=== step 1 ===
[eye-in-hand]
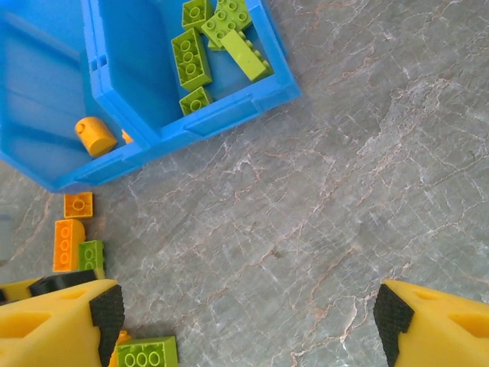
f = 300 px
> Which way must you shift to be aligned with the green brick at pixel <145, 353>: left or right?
left
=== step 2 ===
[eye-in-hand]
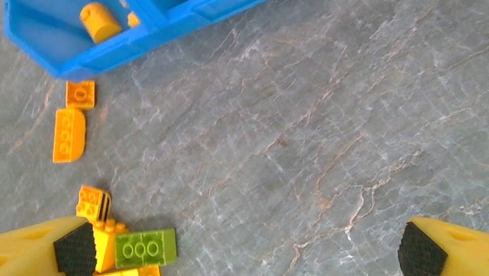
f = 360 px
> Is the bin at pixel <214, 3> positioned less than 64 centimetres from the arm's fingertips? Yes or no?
Yes
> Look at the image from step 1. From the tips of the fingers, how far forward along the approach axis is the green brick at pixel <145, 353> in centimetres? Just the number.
13.0
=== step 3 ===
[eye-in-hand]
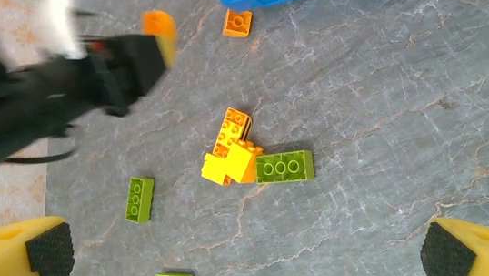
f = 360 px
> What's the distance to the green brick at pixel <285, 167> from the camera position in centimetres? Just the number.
39.2
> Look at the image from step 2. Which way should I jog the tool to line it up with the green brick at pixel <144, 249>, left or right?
left
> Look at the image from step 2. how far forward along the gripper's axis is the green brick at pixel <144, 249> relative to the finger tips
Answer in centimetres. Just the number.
19.1
